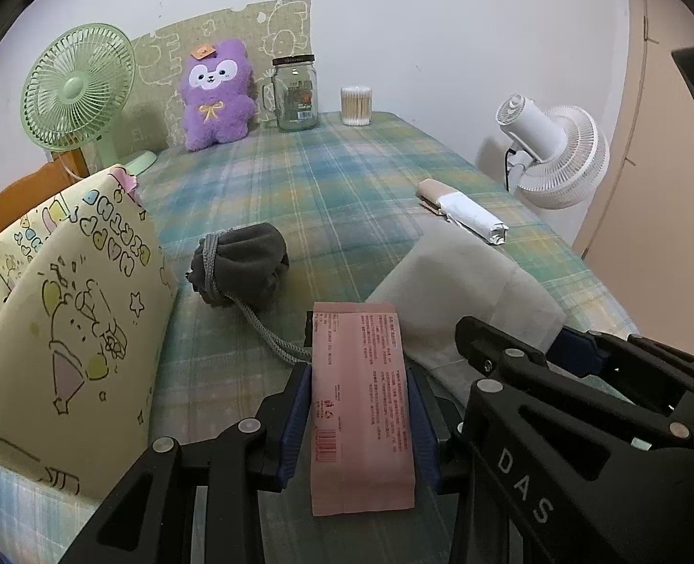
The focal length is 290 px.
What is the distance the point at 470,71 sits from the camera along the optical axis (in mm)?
518

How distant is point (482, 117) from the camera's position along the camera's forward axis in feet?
1.995

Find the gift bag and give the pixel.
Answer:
(65, 306)

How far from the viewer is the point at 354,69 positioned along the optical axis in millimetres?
492

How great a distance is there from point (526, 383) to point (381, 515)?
75 millimetres

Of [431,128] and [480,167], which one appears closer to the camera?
[431,128]

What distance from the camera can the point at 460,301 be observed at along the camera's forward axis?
0.129 metres

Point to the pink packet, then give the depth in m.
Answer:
[360,391], 0.107 m

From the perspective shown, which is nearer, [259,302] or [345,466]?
[345,466]

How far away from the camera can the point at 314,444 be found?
9.6 centimetres

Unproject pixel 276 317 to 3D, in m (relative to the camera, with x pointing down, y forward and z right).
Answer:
(0.020, 0.163, -0.040)

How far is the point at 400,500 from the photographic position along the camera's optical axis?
85 mm

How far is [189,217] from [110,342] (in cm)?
19.3

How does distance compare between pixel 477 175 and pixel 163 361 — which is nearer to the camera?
pixel 163 361

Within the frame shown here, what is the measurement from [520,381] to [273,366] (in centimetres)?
11.2

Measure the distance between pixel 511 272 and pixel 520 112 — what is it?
1.764ft

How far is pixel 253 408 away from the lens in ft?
0.403

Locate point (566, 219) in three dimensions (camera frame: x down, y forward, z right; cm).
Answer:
(-26.0, 89.9, 85.6)

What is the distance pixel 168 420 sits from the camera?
0.115m
